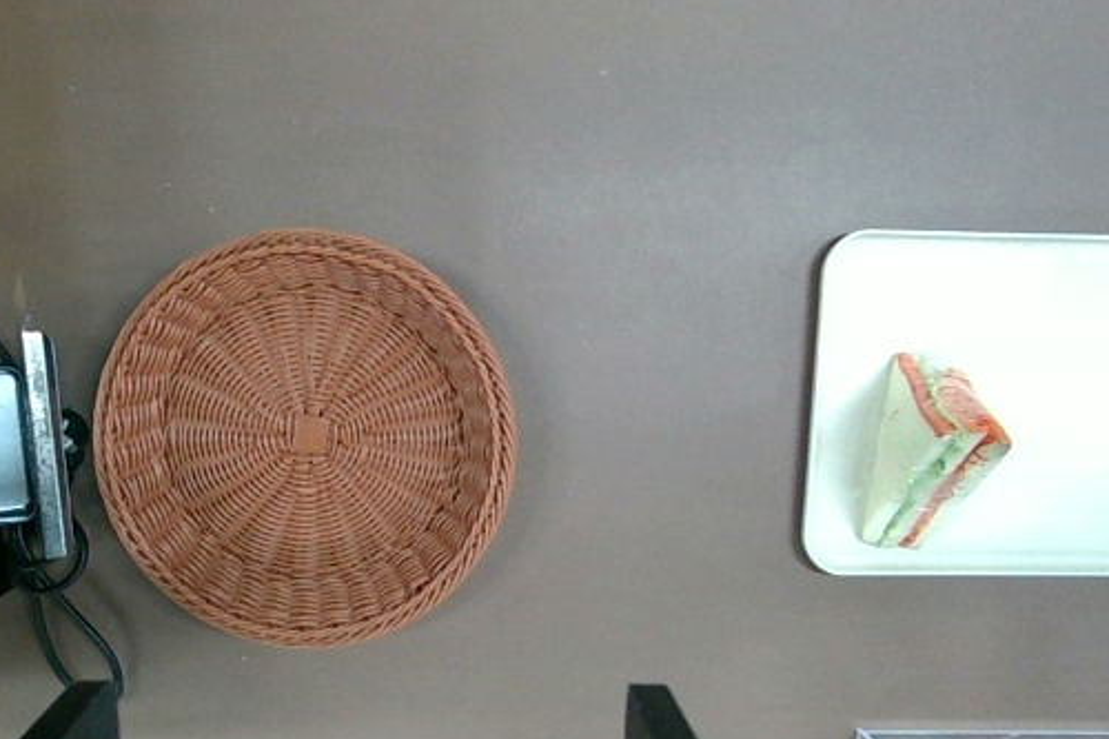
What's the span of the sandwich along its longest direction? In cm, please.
12.8 cm
